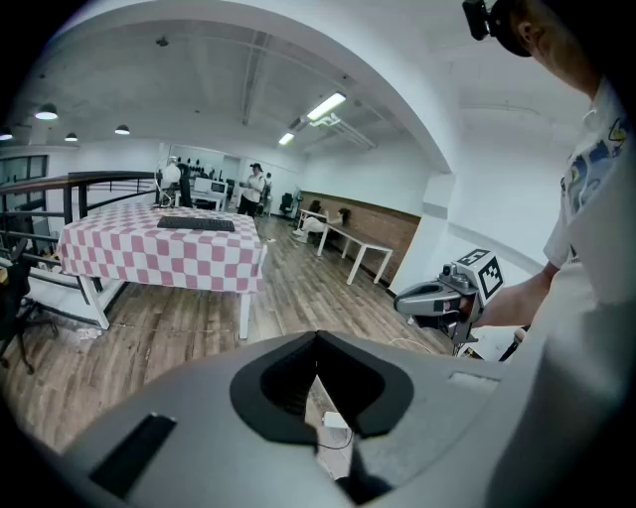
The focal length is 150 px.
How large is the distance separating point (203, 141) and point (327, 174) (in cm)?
539.3

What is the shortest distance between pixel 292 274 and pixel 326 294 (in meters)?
0.605

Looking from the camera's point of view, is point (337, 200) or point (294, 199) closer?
point (337, 200)

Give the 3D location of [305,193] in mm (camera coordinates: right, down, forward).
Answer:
(-500, -2601, 6062)

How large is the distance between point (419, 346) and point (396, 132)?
409.0 cm

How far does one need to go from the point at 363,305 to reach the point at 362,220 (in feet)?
7.226

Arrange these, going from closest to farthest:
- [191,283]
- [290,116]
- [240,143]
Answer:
1. [191,283]
2. [290,116]
3. [240,143]

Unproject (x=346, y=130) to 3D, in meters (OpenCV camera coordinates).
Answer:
(0.636, -2.781, 2.752)

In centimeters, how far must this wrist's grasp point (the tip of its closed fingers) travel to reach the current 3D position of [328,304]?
183.5

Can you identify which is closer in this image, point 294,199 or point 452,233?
point 452,233

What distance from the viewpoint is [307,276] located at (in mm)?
2371

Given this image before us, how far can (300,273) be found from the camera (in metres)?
2.400

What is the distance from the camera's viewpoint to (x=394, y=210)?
2.816 meters

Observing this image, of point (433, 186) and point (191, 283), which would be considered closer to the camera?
point (191, 283)

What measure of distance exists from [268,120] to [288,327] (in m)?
6.288

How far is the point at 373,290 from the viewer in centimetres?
257.3

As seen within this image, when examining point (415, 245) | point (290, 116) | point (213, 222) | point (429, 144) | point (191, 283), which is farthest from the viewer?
point (290, 116)

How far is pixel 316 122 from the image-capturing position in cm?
278.6

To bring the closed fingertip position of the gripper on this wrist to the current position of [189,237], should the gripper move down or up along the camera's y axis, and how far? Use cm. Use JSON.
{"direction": "up", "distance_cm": 14.3}

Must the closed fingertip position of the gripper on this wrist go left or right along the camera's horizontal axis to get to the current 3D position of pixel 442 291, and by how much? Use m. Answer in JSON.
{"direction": "right", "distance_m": 0.203}

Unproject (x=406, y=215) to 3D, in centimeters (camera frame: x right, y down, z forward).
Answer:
(169.1, -76.2, 257.7)

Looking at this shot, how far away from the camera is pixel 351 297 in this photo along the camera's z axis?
2.167 meters

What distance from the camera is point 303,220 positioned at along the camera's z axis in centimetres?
468.2

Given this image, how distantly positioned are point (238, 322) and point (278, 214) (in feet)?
20.598

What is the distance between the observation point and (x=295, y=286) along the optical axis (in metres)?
2.011

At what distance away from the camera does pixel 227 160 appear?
5.803 m

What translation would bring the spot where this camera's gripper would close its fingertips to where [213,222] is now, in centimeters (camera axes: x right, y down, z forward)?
(-65.4, -26.0, 71.1)
